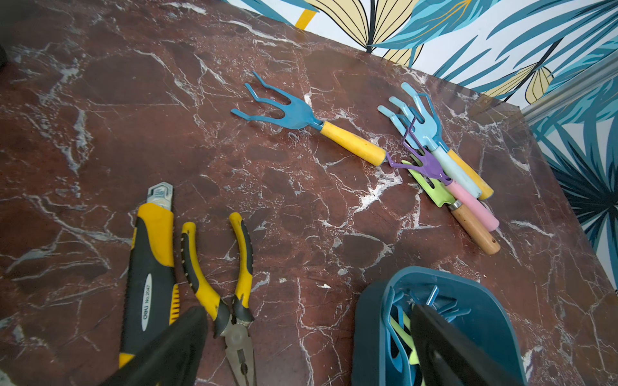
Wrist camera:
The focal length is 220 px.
- tool tip to the pliers seen at (230, 320) along axis: 0.059 metres
- the pliers seen at (230, 320) left or right of hand: left
- tool-frame up/down offset to the pliers seen at (230, 320): 0.090 metres down
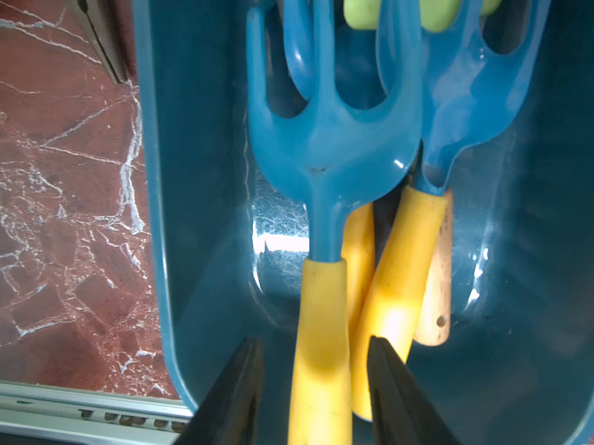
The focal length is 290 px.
- tool tip to the box seen at (191, 199) along axis: 0.044 metres
- the box seen at (191, 199) left or right of hand: left
- tool-frame up/down offset to the box seen at (191, 199): 0.028 metres up
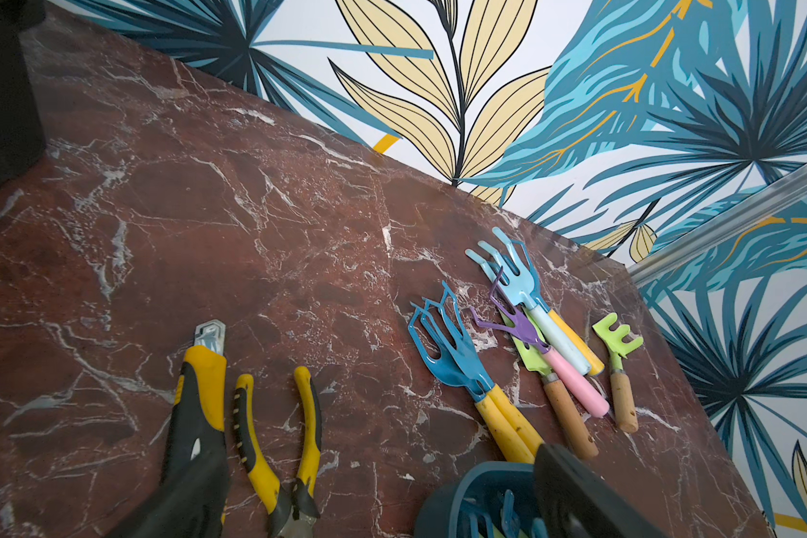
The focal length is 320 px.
- tool tip to the utility knife seen at (201, 384) along axis: 0.101 metres
- the utility knife seen at (201, 384) left or right of hand: left
- tool-frame up/down offset to the pliers seen at (308, 460): 0.124 metres down
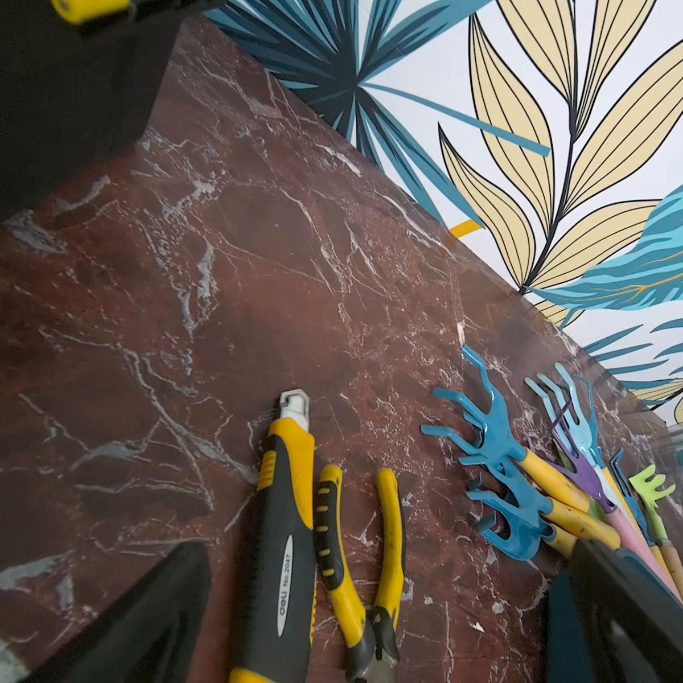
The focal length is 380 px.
- tool tip to the utility knife seen at (284, 531) along axis: 0.066 metres
- the utility knife seen at (284, 531) left or right of hand: left
